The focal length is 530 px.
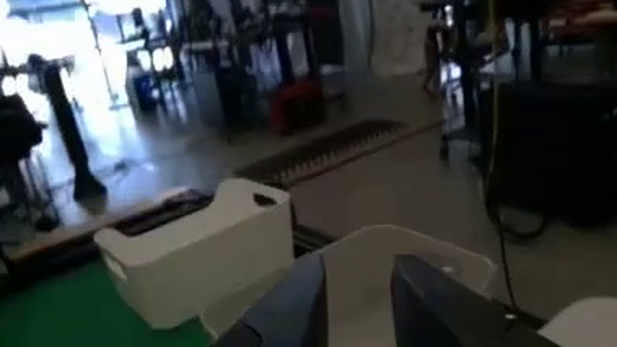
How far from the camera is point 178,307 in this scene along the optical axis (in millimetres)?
521

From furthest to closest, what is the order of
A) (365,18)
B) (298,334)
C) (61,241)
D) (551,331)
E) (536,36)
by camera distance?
(365,18) → (536,36) → (61,241) → (551,331) → (298,334)

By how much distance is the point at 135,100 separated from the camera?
483.5cm

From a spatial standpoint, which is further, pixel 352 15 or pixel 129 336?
pixel 352 15

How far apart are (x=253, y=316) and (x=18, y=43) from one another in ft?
15.763

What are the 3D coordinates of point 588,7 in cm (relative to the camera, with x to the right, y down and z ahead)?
(138.9, -82.3, 261.5)

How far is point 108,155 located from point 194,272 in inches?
169.74

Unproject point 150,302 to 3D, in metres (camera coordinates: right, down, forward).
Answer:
(-0.152, 0.124, 0.508)

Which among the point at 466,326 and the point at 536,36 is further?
the point at 536,36

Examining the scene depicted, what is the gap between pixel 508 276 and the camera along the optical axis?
197.0 centimetres

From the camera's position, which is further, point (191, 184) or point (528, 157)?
point (191, 184)

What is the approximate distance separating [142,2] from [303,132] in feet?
6.130

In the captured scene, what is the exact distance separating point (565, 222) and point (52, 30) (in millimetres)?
4040

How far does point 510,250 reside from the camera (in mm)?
2147

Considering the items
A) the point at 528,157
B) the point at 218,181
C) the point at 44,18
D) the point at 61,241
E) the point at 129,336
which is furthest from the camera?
the point at 44,18

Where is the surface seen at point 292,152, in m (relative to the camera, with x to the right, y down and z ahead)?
(-0.122, -0.156, 3.998)

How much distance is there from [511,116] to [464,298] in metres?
2.465

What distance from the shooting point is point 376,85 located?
5403mm

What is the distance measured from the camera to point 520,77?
104.23 inches

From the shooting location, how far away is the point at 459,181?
292.7 centimetres

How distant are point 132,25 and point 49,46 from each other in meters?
0.733

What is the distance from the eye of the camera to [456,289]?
3.41 inches

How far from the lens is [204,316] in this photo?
39.6 centimetres
